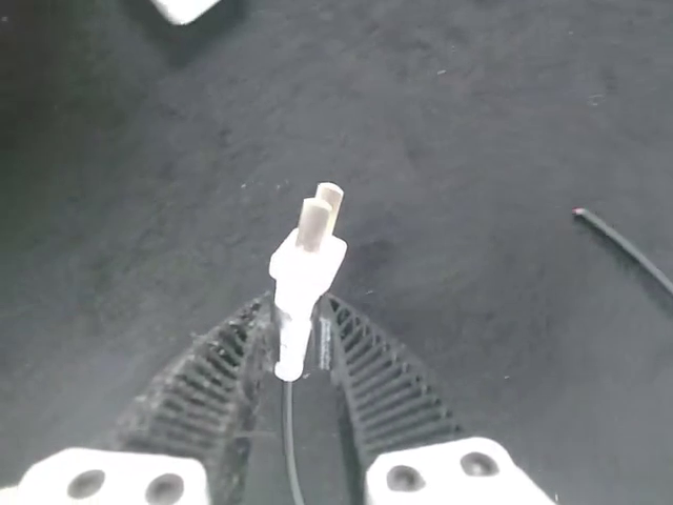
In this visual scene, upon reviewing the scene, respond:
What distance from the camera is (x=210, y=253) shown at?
15.5 cm

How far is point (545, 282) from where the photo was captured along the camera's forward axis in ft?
0.60

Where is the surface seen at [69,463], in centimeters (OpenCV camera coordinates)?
(-4.0, 3.3, 7.3)

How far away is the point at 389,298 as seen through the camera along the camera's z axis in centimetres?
17.0

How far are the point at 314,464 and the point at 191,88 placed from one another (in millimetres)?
135

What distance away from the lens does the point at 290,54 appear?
15.2 centimetres

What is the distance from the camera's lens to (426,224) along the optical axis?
0.17m

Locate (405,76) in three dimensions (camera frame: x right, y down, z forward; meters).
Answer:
(0.025, -0.057, 0.161)

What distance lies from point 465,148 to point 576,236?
2.25 inches

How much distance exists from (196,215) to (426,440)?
0.10 meters

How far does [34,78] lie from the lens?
0.454 feet

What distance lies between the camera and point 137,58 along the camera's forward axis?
14.3 cm

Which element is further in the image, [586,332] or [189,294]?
[586,332]

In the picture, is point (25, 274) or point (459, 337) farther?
point (459, 337)

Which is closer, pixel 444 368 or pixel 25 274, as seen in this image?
pixel 25 274

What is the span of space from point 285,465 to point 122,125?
4.96 inches

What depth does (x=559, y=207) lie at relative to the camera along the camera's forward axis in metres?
0.18

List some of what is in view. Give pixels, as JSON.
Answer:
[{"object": "white two-prong plug", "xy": [305, 268]}]
